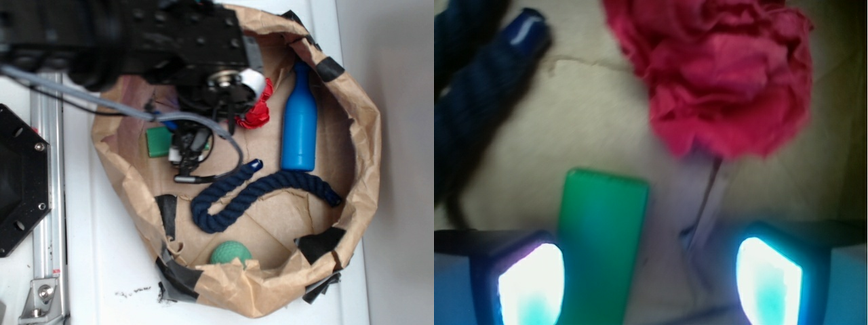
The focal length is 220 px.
* **the surface at (472, 203) depth (from camera):** 8.9 cm
* **the red flower at pixel (719, 75) depth (from camera):** 5.4 cm
* **the green block at pixel (600, 244) depth (from camera):** 8.2 cm
* **the surface at (490, 73) depth (from camera):** 7.4 cm
* **the surface at (608, 180) depth (from camera):** 8.1 cm
* **the surface at (835, 165) depth (from camera):** 8.5 cm
